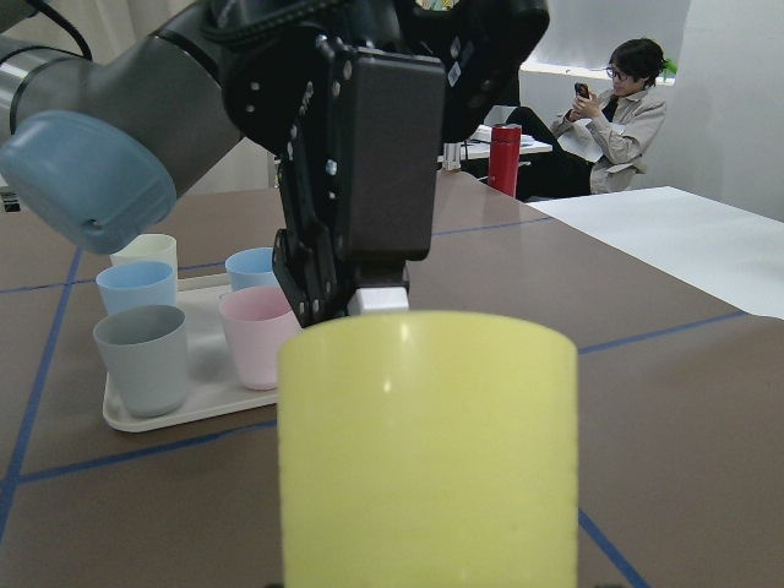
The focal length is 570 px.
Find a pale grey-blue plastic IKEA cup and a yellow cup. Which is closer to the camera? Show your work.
Pale grey-blue plastic IKEA cup: pixel (135, 284), depth ~ 61.5 cm
Yellow cup: pixel (429, 423), depth ~ 12.8 cm
Compare the depths: 12.8 < 61.5
Answer: yellow cup
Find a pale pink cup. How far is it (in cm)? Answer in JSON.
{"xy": [254, 305], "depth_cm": 56.2}
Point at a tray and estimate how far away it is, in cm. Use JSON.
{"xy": [216, 392], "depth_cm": 54.8}
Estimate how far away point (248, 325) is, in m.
0.510
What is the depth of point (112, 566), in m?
0.377
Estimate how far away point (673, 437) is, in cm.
49.3
